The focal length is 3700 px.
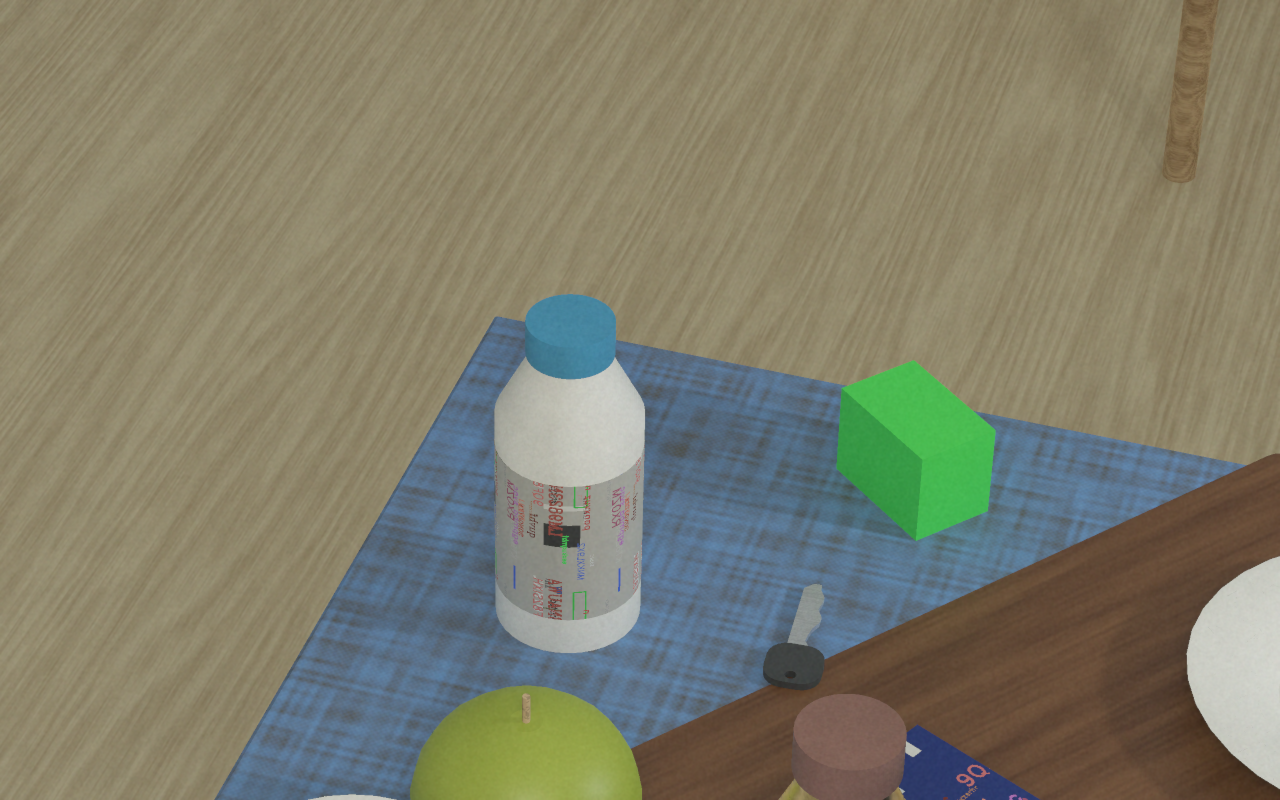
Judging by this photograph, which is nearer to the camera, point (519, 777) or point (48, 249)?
point (519, 777)

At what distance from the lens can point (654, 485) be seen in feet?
4.431

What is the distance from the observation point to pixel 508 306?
2.902 metres

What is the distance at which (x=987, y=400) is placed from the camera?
9.242 feet

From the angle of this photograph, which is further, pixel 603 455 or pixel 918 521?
pixel 918 521

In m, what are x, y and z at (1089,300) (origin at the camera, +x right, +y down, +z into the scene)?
(0.355, -0.079, 2.923)

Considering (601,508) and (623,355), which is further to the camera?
(623,355)

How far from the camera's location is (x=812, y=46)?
321.7cm

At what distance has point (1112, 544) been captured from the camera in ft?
4.357

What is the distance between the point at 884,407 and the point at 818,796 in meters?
0.368

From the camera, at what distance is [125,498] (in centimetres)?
270.3

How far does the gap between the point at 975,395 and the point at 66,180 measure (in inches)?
30.50

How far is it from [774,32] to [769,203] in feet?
0.870

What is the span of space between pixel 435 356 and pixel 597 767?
171.7cm

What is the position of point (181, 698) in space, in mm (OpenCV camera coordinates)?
(-314, 204, 2532)

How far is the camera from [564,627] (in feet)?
4.163

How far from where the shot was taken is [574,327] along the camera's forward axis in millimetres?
1218
